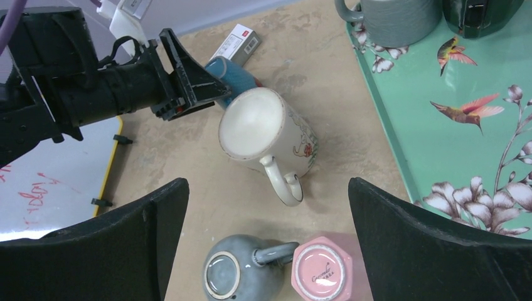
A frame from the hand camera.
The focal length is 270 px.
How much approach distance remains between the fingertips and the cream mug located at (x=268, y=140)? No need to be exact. That'd be 13 centimetres.
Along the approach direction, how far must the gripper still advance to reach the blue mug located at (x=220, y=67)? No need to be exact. Roughly 28 centimetres.
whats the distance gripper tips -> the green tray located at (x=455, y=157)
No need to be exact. 27 centimetres, roughly.
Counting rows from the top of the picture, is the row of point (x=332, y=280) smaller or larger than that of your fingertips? The row number is larger for point (x=332, y=280).
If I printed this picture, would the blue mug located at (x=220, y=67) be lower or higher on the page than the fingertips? The blue mug located at (x=220, y=67) is higher in the picture.
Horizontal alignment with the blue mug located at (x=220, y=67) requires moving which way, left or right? Left, I think.
